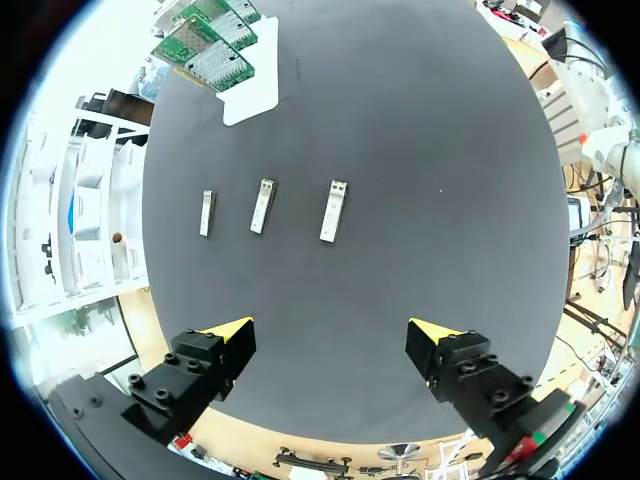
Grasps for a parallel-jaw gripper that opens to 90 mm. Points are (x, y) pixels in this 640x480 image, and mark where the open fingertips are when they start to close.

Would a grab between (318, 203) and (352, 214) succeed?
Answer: Yes

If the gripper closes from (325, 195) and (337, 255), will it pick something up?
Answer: No

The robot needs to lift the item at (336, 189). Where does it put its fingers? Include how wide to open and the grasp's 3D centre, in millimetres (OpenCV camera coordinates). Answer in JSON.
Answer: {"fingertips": [[316, 207], [353, 215]], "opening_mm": 36, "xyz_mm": [4, -31, 198]}

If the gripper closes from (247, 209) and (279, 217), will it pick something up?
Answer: Yes

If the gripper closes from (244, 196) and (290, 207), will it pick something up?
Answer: Yes

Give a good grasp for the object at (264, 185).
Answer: [[241, 205], [288, 212]]

